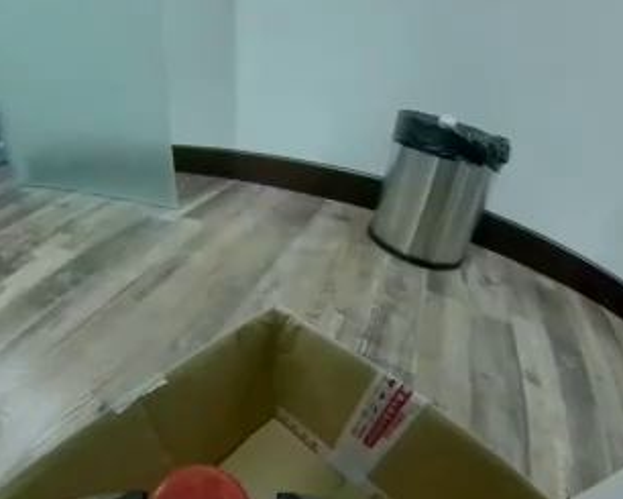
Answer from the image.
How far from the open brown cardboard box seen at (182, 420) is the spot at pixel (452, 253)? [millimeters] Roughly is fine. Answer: around 682 mm
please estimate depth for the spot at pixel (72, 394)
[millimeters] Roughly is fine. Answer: around 284 mm
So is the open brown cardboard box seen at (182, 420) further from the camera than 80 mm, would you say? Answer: yes
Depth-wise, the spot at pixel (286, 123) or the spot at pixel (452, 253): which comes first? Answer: the spot at pixel (452, 253)
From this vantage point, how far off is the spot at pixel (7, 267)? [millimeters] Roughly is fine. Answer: around 485 mm
